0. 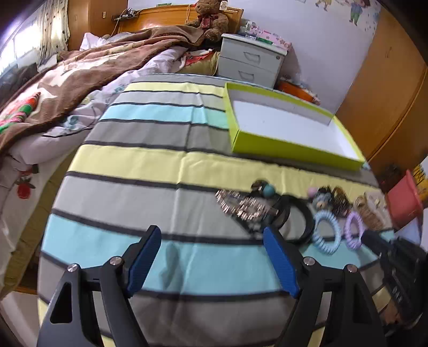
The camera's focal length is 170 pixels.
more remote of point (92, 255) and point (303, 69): point (303, 69)
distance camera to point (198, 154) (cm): 19
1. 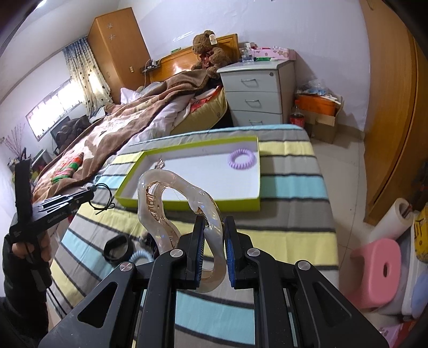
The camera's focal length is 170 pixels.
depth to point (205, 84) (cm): 103
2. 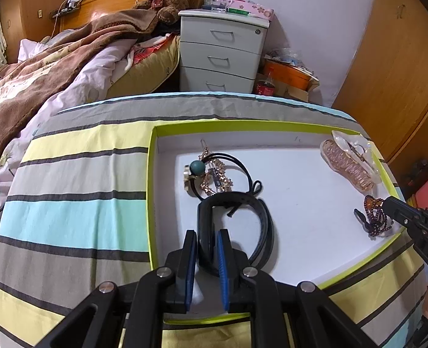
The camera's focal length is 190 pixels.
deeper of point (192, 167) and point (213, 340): point (192, 167)
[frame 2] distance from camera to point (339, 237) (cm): 14
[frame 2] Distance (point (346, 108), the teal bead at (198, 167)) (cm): 121
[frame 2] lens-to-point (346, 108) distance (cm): 92
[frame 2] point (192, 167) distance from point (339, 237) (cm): 15
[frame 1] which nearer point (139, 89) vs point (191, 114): point (191, 114)
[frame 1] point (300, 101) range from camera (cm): 89
